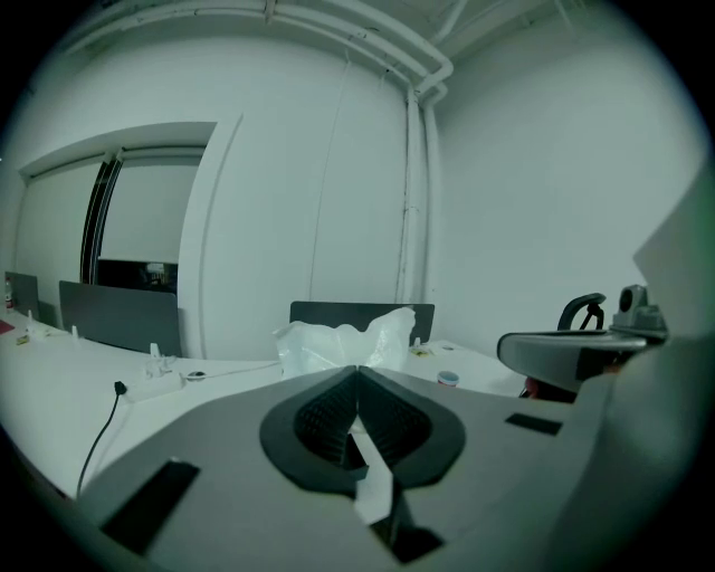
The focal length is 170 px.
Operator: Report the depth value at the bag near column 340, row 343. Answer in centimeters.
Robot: Around 12.9 centimeters.
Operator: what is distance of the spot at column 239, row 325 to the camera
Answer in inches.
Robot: 24.4 inches.
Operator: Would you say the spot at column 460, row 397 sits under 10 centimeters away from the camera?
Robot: yes
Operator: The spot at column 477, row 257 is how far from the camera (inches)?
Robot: Roughly 36.6 inches from the viewpoint.
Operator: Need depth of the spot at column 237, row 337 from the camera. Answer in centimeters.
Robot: Roughly 61.6 centimeters from the viewpoint.
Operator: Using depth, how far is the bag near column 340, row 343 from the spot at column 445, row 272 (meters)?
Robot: My estimate is 1.195 meters.
